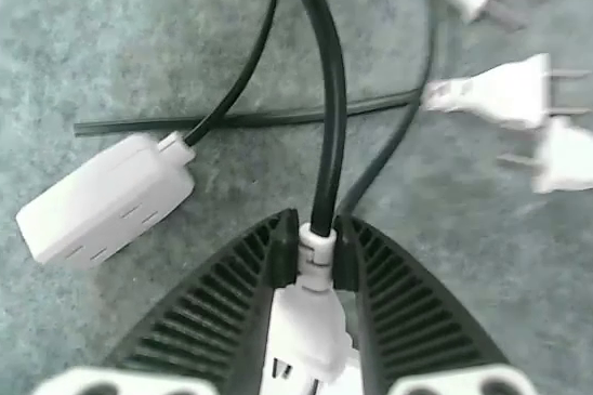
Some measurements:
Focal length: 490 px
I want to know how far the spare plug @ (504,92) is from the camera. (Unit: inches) That's 6.3 in.
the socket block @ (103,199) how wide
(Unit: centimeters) Probably around 3.2 cm.
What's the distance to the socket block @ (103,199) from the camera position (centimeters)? It's roughly 15.5 cm from the lens.
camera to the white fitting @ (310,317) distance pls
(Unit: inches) Close to 5.1 in.
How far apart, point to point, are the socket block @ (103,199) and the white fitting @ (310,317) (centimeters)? 7.8 cm
